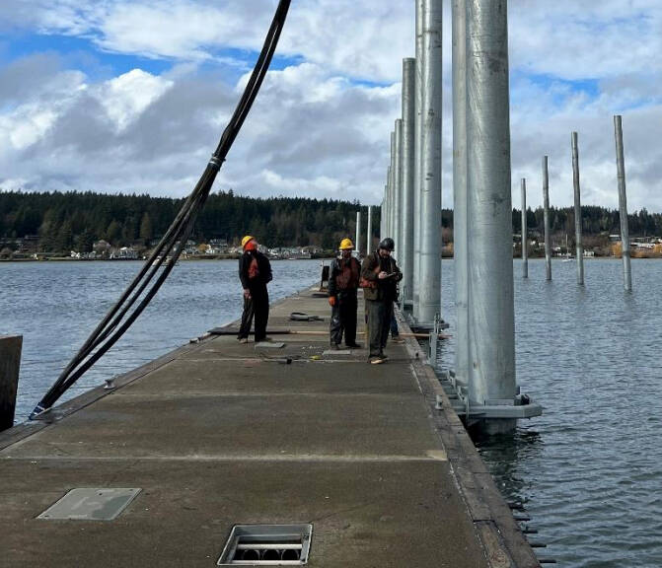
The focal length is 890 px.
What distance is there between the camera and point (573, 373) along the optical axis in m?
18.4

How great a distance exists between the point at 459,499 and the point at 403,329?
14.2 metres

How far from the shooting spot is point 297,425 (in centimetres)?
835

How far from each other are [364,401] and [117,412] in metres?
2.61

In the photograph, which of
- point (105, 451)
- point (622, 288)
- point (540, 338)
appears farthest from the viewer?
point (622, 288)

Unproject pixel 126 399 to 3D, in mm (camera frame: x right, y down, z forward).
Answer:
(-2278, 1293, 9875)

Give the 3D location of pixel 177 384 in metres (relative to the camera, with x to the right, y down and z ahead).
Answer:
(-1.92, 1.25, 11.07)

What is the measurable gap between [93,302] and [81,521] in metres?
46.9

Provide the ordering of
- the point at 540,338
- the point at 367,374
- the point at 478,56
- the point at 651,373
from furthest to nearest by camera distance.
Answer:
the point at 540,338
the point at 651,373
the point at 367,374
the point at 478,56

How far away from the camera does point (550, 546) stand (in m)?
7.50

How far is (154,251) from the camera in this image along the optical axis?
8.70m

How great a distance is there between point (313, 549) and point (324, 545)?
77 mm

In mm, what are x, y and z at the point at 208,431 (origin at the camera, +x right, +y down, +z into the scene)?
(-1122, 1353, 8117)

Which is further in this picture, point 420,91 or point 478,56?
point 420,91

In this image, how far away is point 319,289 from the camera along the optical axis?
40094mm

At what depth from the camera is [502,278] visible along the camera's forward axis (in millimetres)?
9773

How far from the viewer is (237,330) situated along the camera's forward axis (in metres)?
18.6

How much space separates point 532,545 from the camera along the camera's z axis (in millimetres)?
5984

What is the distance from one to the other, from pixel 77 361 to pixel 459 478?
4172 mm

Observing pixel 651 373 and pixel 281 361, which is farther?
pixel 651 373

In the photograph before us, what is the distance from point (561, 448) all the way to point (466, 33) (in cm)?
521

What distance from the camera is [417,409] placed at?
9133 mm
